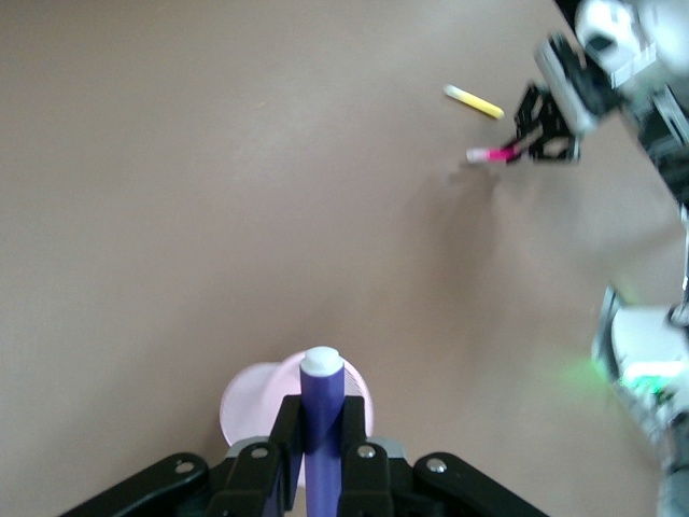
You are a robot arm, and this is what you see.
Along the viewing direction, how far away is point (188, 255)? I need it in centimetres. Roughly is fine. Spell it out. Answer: Thirty-seven centimetres.
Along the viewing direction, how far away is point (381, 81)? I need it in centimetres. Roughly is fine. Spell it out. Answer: Fifty-eight centimetres.
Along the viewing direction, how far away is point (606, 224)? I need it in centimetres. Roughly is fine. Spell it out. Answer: Eighty-nine centimetres.
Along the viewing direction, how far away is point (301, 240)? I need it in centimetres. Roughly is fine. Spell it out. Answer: Forty-four centimetres.
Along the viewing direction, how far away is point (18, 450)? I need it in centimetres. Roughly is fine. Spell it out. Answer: Twenty-eight centimetres.
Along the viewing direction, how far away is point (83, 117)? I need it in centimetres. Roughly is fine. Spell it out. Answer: Thirty-five centimetres.
